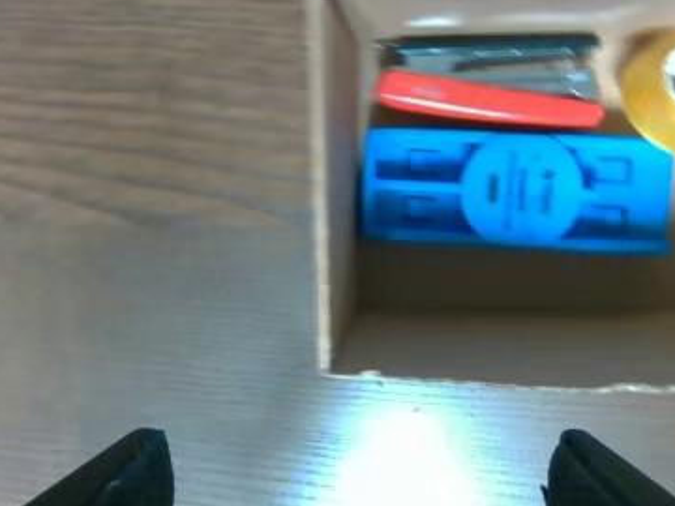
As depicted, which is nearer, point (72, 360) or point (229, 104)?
point (229, 104)

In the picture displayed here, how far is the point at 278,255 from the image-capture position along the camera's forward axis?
1.045 feet

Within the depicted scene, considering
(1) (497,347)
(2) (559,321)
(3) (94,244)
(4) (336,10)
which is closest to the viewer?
(4) (336,10)

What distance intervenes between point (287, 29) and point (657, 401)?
26.5 cm

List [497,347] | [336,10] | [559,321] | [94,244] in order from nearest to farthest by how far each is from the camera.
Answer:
[336,10] → [497,347] → [559,321] → [94,244]

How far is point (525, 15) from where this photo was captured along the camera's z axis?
9.98 inches

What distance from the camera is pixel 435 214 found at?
0.934 feet

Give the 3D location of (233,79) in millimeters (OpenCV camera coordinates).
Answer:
(-52, -87, 308)

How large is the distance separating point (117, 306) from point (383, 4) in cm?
21.0

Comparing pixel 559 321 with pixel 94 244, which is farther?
pixel 94 244

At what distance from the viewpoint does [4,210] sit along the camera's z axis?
334mm

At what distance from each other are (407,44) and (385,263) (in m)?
0.11

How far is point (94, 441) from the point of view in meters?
0.35

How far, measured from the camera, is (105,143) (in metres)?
0.32

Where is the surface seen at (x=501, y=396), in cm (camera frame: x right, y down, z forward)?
(8.5, 7.4, 31.4)

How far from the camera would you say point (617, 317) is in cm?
29.3

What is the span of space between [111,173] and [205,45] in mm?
83

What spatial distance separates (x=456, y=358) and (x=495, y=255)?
0.07 metres

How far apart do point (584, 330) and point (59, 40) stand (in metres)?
0.30

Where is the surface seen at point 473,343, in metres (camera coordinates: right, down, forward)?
(0.060, 0.040, 0.269)

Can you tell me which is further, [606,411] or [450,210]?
[606,411]

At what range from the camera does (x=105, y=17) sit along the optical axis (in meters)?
0.31

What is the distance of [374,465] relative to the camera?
0.33 m
